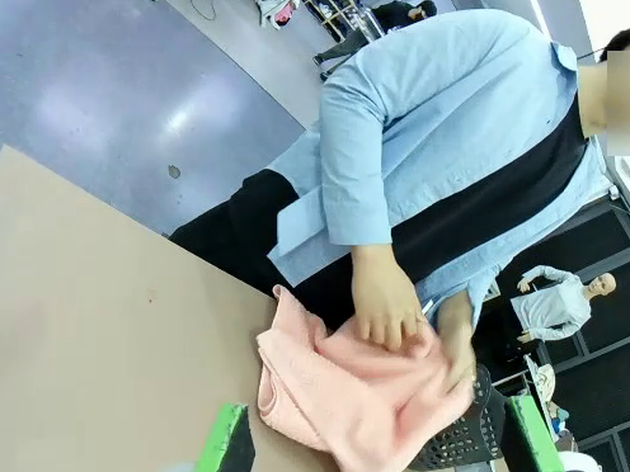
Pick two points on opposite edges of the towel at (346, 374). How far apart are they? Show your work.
Physical size ≈ 32.3 cm
Edge pixels: (276, 312), (424, 444)
Size in pixels = √((424 - 276)² + (444 - 312)²) = 198 px
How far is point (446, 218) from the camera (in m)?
0.740
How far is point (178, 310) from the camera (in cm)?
56.9
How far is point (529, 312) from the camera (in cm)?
327.0
